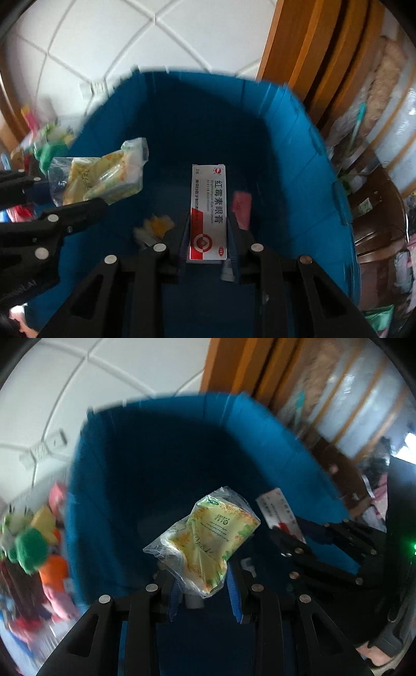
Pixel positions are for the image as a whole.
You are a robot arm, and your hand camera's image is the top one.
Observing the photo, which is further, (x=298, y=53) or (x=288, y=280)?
(x=298, y=53)

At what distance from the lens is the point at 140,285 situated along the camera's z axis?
4.7 centimetres

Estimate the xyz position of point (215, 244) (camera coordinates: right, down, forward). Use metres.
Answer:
(0.005, 0.052, 0.104)

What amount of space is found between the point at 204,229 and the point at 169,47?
0.694m

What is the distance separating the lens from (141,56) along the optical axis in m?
0.533

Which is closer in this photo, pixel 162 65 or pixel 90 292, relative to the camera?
pixel 90 292

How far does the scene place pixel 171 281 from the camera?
2.40 inches

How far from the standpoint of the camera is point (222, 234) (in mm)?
107

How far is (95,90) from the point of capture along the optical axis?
0.633 metres

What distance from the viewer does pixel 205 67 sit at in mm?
593

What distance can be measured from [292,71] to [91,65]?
2.978ft

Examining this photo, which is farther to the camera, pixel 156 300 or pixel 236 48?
pixel 236 48

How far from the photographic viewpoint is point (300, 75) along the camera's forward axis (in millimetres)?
468

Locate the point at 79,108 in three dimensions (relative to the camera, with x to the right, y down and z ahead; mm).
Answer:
(-719, -350, 662)

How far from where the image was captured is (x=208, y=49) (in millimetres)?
528

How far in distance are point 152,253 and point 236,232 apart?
0.049m

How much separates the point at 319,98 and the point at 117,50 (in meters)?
0.928

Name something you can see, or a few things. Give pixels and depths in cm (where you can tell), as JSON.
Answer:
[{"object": "blue bin", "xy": [300, 144]}, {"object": "white-and-red ointment box", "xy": [208, 213], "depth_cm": 11.4}]
